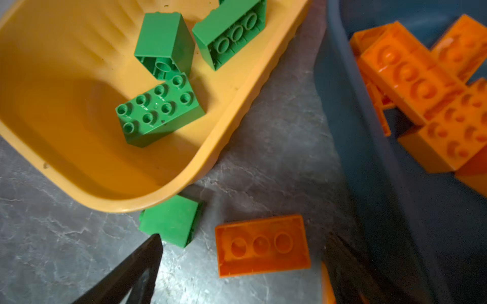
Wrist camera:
Prompt: In a swap of the orange brick near column 399, row 64 and the green lego near column 164, row 49, is the green lego near column 164, row 49's trip across the image toward the right or left?
A: left
B: right
Response: B

Prompt: If the green lego near column 164, row 49 and the orange brick near column 399, row 64 were accidentally swapped, on which side of the green lego near column 164, row 49 would the orange brick near column 399, row 64 then be, right or left?
A: left
B: right
Response: A

Prompt: Which has less clearance from the photo's top edge, the orange lego near column 259, row 246 or the orange brick near column 399, row 64?
A: the orange brick
B: the orange lego
Response: A

Prompt: A curtain is lowered over the photo from its top edge. Which of the orange lego near column 259, row 246 or the orange brick near column 399, row 64 gets covered first?
A: the orange brick
B: the orange lego
Response: A

